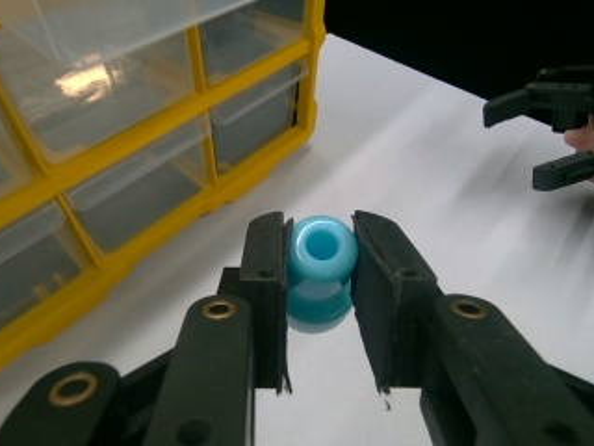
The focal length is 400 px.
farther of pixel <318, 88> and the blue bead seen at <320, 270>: Pixel <318, 88>.
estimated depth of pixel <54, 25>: 11.5 centimetres.
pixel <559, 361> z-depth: 30.7 centimetres.
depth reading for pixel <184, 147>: 29.1 centimetres.
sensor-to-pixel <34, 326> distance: 26.7 centimetres.
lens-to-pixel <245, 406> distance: 5.2 centimetres.
